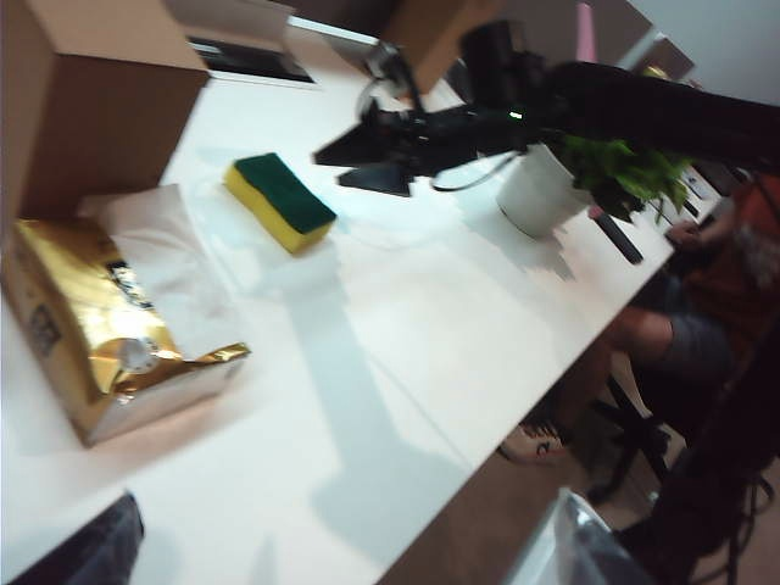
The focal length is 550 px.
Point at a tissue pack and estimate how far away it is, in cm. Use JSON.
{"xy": [115, 366], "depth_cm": 31.6}
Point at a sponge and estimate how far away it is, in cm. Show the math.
Pixel: (261, 182)
Edge pixels: (238, 160), (318, 239)
Size in the image = √((318 − 238)² + (239 − 160)²) = 112 px
Real size ≈ 11.0 cm
Depth = focal length × real size ÷ size in the image = 550 × 11.0 ÷ 112 = 54.0 cm
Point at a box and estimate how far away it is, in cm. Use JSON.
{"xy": [104, 78], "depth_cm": 30.0}
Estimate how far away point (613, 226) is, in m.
1.307
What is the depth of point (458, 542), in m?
1.522
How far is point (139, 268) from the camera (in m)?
0.356
